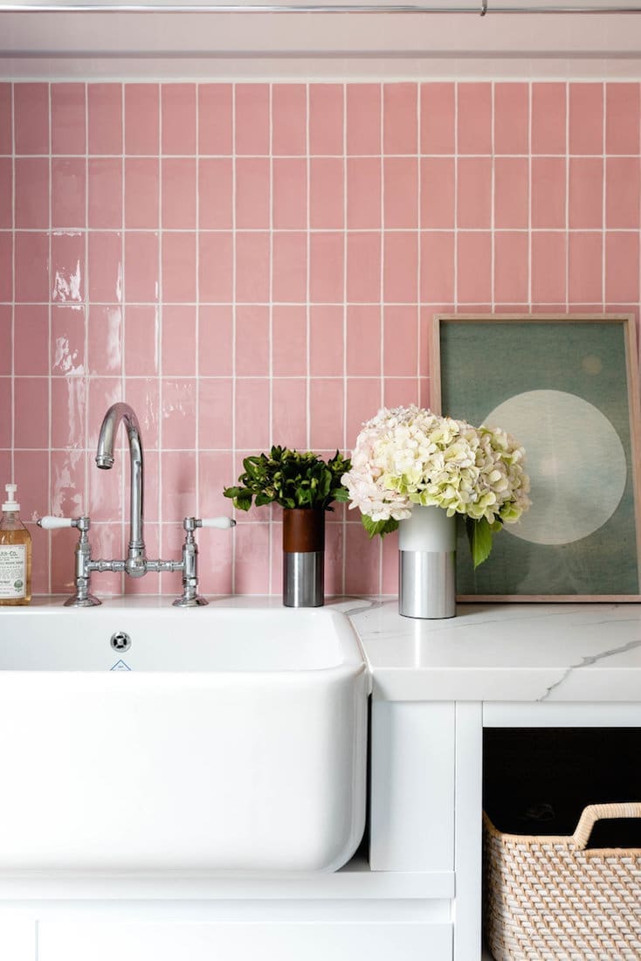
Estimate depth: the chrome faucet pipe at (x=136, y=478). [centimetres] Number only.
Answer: 191.7
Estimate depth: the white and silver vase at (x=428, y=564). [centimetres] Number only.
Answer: 176.5
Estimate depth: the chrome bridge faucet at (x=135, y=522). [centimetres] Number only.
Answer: 192.2
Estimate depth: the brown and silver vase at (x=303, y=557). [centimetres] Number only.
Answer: 187.2
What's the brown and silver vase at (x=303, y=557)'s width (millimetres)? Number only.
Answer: 72
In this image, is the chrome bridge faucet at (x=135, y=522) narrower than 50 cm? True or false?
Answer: true
